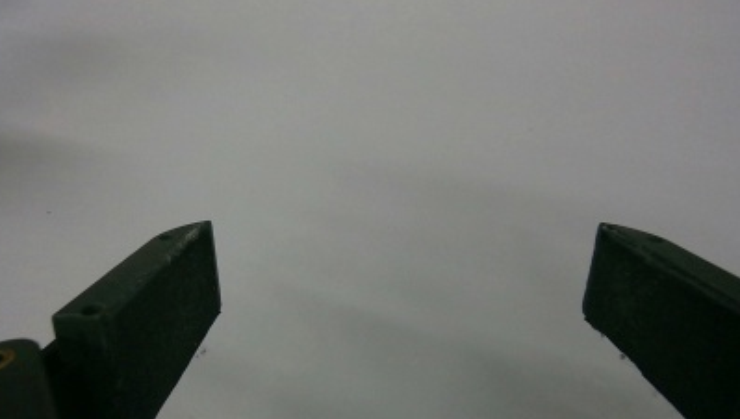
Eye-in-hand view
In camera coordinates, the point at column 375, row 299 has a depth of 14 centimetres.
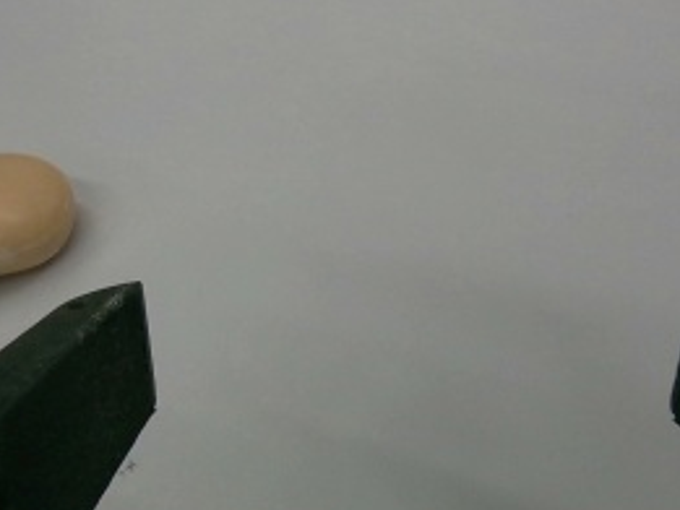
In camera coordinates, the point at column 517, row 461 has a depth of 14 centimetres.
